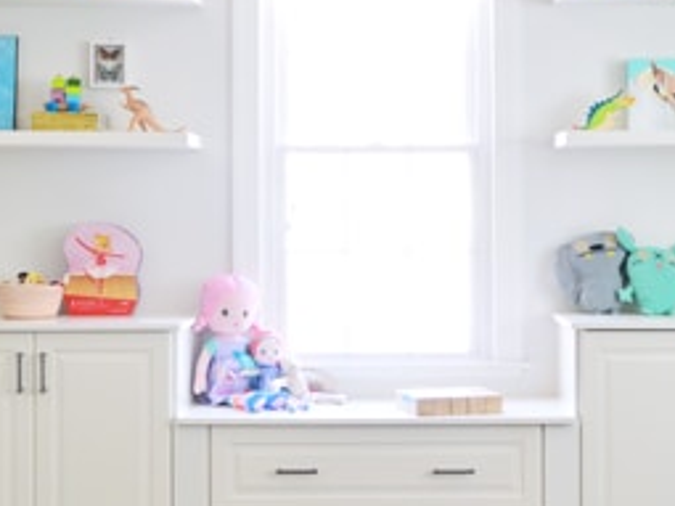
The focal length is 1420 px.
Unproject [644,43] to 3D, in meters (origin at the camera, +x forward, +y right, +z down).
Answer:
(4.42, 0.96, -0.66)

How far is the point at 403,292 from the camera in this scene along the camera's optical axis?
449 centimetres

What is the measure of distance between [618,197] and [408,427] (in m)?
1.04

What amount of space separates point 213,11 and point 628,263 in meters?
1.51

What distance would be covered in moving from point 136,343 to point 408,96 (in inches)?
46.4

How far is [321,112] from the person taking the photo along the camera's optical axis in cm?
449

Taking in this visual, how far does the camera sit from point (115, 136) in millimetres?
4164

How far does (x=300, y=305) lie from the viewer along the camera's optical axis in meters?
4.50

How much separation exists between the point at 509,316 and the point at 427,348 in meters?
0.28

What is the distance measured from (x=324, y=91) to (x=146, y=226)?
0.70 meters

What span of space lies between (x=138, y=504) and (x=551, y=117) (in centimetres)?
172

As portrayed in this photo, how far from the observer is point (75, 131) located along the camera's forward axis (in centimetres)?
432

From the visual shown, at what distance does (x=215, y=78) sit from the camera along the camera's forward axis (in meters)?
4.46

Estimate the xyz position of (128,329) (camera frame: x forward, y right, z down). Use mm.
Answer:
(4018, -587, 215)

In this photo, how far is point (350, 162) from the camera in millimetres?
4497

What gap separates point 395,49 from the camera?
4.47 metres

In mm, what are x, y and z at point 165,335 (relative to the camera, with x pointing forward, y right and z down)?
(4022, -484, 230)

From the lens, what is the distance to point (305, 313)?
177 inches
